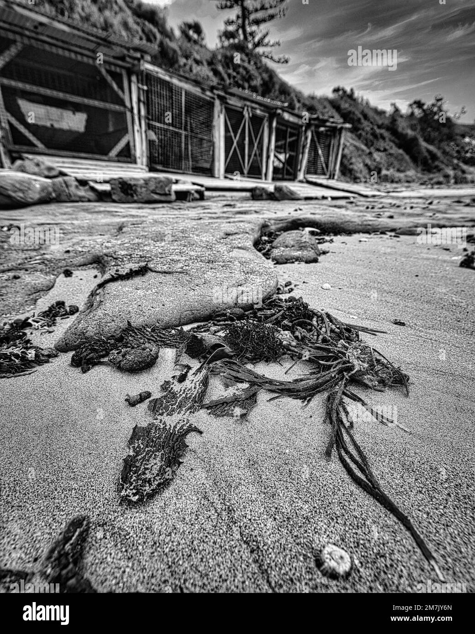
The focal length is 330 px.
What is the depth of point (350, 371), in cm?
68.6
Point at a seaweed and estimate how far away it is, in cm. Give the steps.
Location: (163, 436)
Endpoints: (130, 502), (203, 365)
Apparent size = √((203 − 130)² + (502 − 365)²) = 155 px
Physical size ≈ 26.7 cm
Distance from the camera = focal length × physical size / apparent size = 330 × 26.7 / 155 = 56.8 cm
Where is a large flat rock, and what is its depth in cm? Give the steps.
Location: (172, 276)
Endpoints: (58, 341), (256, 252)
Apparent size = √((256 − 58)² + (341 − 252)²) = 217 px
Physical size ≈ 68.3 cm
Distance from the camera = focal length × physical size / apparent size = 330 × 68.3 / 217 = 103.9 cm
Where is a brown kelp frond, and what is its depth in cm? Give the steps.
Location: (364, 468)
Endpoints: (328, 396), (442, 580)
Apparent size = √((442 − 328)² + (580 − 396)²) = 216 px
Physical size ≈ 35.3 cm
Distance from the camera = focal length × physical size / apparent size = 330 × 35.3 / 216 = 53.9 cm
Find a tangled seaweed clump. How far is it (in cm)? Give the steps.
Location: (229, 359)
Endpoints: (71, 361), (407, 389)
Apparent size = √((407 − 71)² + (389 − 361)²) = 337 px
Physical size ≈ 71.3 cm
Distance from the camera = focal length × physical size / apparent size = 330 × 71.3 / 337 = 69.8 cm
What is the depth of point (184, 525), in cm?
45.5
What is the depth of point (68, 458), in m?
0.54
